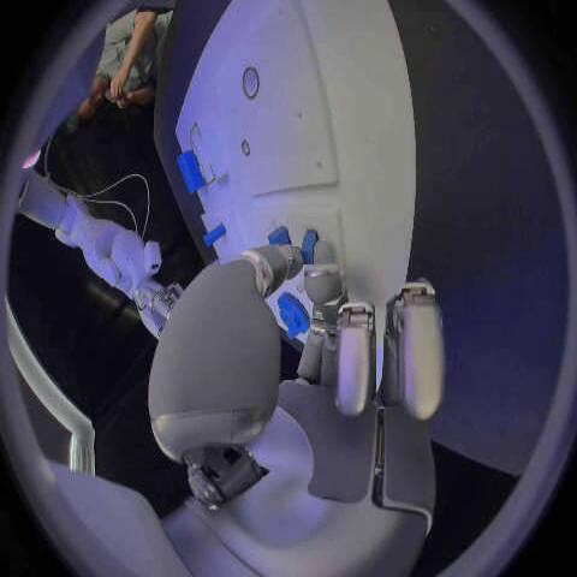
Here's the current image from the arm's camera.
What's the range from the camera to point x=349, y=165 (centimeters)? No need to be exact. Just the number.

9

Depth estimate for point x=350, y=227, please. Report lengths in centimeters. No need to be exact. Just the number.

12

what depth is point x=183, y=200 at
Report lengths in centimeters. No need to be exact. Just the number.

40

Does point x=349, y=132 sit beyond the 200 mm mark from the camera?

no

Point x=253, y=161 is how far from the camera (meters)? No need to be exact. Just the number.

0.14

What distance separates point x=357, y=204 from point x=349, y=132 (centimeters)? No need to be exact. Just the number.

4

